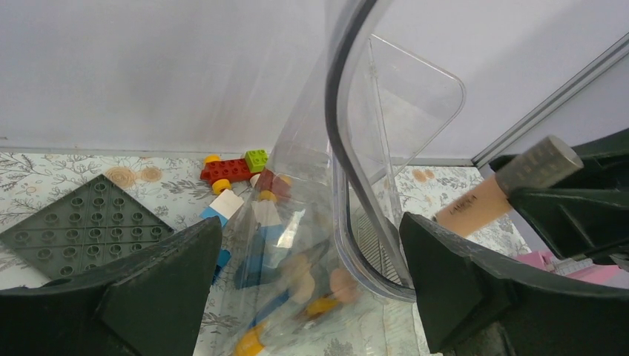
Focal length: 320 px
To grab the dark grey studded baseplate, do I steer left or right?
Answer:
Left.
